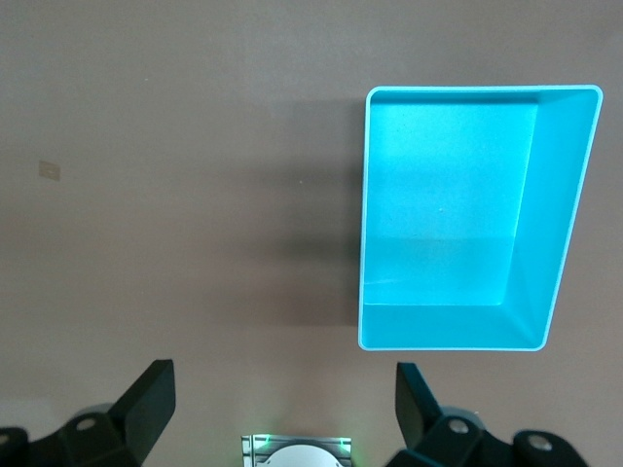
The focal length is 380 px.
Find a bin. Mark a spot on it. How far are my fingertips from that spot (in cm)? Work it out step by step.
Where the fingertips would meet: pixel (288, 372), depth: about 16.4 cm
Bin: pixel (559, 252), depth: about 44.0 cm
Forward = object depth - fingertip depth = 44.0 - 16.4 = 27.6 cm
Right of the fingertips: about 30.0 cm
Down from the fingertips: about -3.9 cm
Distance = sqrt(forward^2 + right^2 + down^2) = sqrt(27.6^2 + 30.0^2 + (-3.9)^2) = 41.0 cm
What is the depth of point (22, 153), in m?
0.515
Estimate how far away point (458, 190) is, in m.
0.516
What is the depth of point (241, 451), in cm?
68.7
